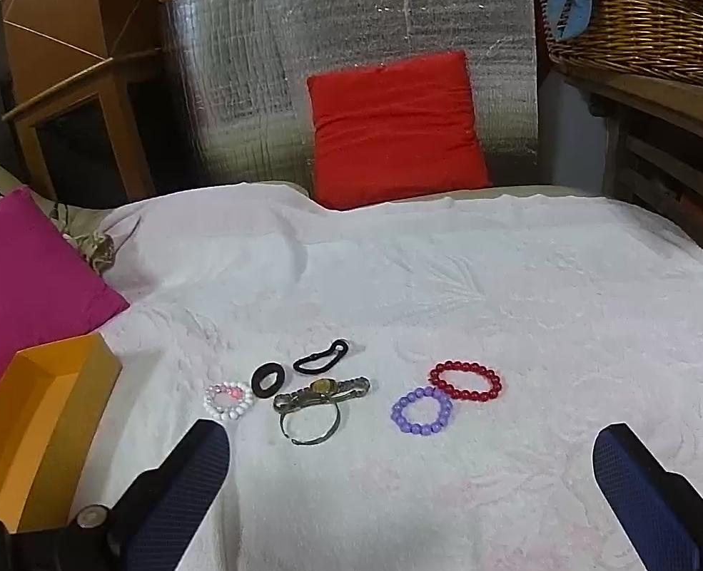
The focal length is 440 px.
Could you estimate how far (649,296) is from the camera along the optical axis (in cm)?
47.0

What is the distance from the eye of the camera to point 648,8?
529mm

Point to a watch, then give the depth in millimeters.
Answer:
(322, 388), 453 millimeters

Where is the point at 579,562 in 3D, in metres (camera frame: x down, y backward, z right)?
(0.209, -0.246, 0.164)

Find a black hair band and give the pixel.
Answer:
(266, 378)

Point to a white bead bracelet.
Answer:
(228, 400)

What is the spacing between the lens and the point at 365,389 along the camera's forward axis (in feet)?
1.446

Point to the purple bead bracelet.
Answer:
[422, 413]

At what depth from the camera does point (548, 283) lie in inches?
21.01

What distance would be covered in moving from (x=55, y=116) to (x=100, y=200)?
0.942 ft

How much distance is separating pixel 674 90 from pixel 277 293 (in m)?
0.693

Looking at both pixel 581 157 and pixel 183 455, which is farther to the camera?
pixel 581 157

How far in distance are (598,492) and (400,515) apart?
165 millimetres

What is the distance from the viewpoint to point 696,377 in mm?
348

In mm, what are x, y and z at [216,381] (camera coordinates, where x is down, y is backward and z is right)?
(113, -505, -164)

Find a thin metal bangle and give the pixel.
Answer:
[307,428]

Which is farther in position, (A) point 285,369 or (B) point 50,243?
(B) point 50,243

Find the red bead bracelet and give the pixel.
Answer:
[464, 381]

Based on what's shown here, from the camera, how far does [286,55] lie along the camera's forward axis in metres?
1.050

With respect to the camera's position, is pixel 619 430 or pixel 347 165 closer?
pixel 619 430

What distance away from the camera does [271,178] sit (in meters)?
1.260

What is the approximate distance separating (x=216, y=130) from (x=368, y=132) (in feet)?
1.591

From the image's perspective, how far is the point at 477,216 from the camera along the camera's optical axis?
0.743 metres
